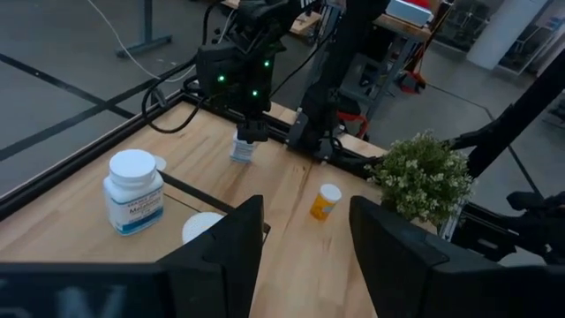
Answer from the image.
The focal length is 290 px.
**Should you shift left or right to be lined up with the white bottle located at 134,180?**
Left

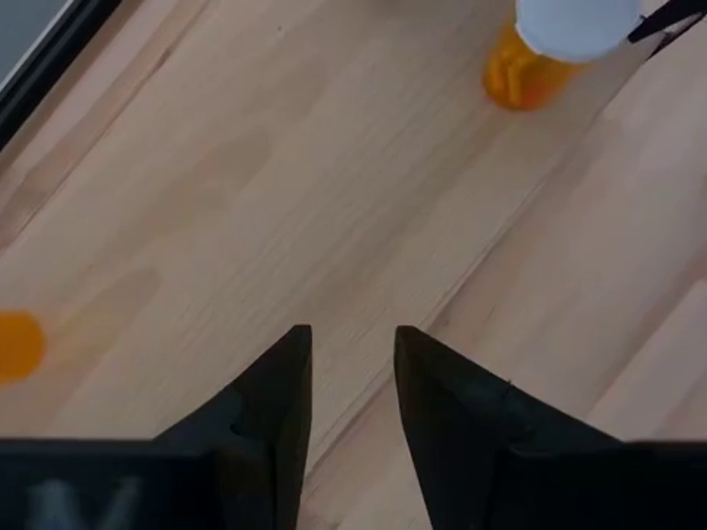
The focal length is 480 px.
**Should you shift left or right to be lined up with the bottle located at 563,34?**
Right

